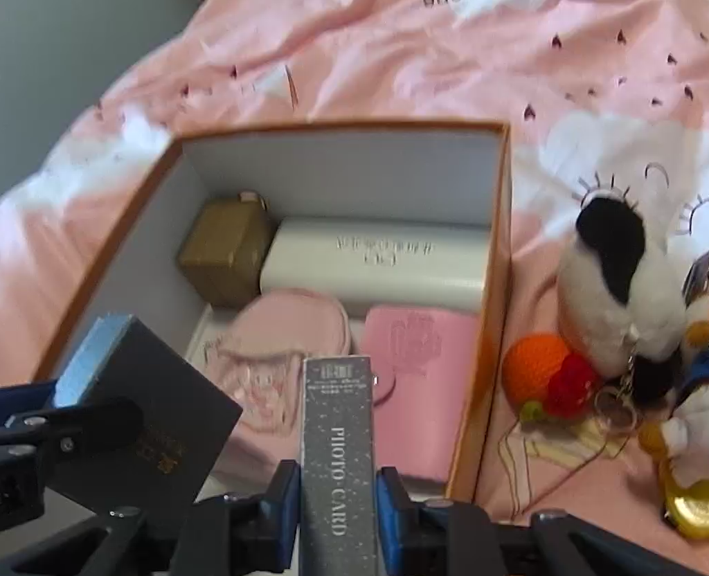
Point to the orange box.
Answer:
(498,276)

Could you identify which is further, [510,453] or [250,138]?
[250,138]

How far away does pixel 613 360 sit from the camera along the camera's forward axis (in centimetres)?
23.1

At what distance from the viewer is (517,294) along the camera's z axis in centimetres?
30.9

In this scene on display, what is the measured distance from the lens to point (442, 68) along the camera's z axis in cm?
45.8

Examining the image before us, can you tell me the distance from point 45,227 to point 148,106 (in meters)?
0.222

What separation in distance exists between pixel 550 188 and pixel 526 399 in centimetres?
16.5

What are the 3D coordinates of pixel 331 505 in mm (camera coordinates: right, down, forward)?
(-6, 55, 124)

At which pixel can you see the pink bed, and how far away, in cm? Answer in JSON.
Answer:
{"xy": [695, 27], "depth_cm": 40.4}

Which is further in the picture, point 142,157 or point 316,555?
point 142,157

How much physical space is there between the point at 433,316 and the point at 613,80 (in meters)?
0.305

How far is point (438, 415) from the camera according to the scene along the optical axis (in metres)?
0.273

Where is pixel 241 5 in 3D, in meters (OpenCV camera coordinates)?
(-0.190, -0.502, 0.801)

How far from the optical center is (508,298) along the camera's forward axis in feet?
0.991

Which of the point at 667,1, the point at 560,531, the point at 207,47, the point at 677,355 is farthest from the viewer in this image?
the point at 207,47

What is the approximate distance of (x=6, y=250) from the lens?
33.0 centimetres

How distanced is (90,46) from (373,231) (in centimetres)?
158.6

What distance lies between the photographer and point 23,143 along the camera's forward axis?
4.151ft

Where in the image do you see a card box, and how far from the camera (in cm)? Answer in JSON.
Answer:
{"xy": [338, 484], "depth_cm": 12.8}

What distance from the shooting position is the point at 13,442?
0.389 ft
